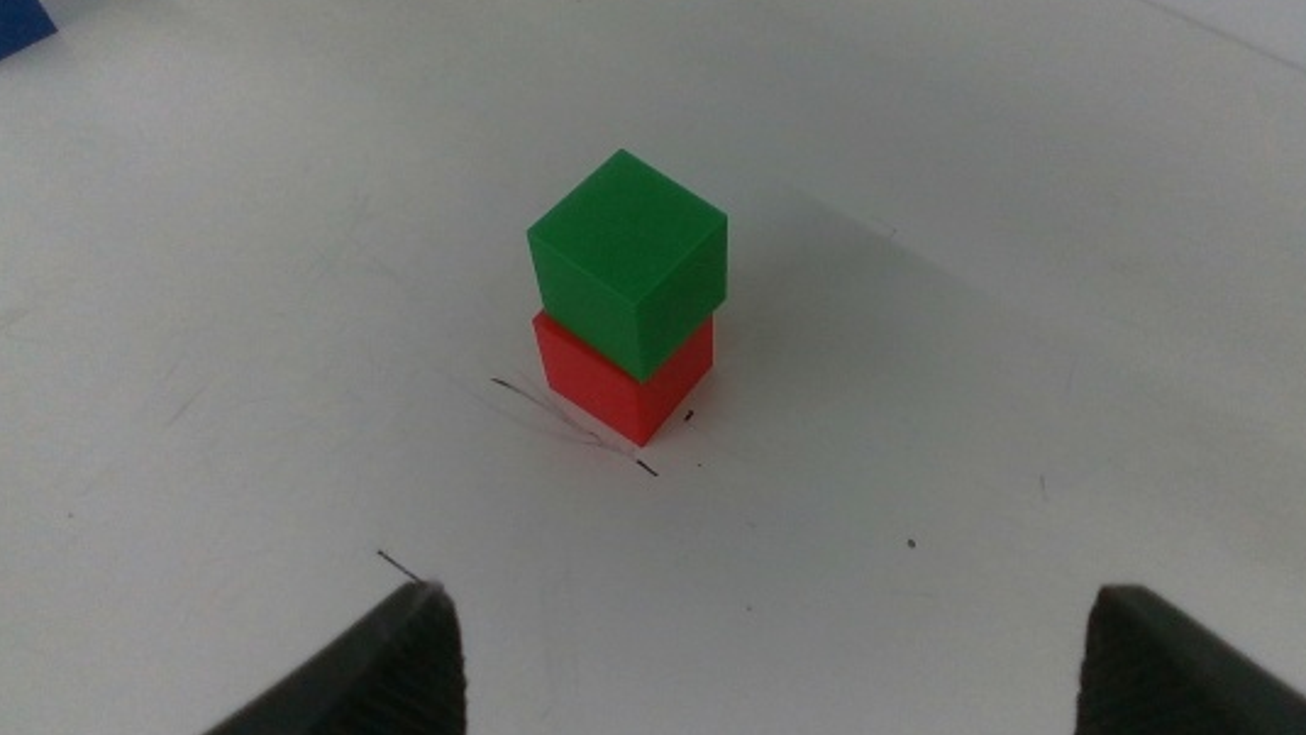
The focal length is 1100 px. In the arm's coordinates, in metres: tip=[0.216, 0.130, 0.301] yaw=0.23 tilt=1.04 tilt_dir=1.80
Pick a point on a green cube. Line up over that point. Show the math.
Green cube: at (628, 245)
Going straight down, the gripper lands: below the picture
Offset right in the picture ≈ -0.035 m
Offset up in the picture ≈ 0.217 m
Picture right, in the arm's axes = (cos(yaw), sin(yaw)) = (cos(0.23), sin(0.23)) = (0.974, 0.228)
Picture up, in the arm's axes = (-sin(yaw), cos(yaw)) = (-0.228, 0.974)
Move = offset right * picture right + offset up * picture up = -0.035 * (0.974, 0.228) + 0.217 * (-0.228, 0.974) = (-0.084, 0.203) m
New position = tip + move = (0.216, 0.130) + (-0.084, 0.203) = (0.132, 0.333) m
Distance to move = sqrt((-0.084)^2 + 0.203^2) = 0.220 m
Lined up to begin with (within 0.02 m)? 0.220 >= 0.02, so no
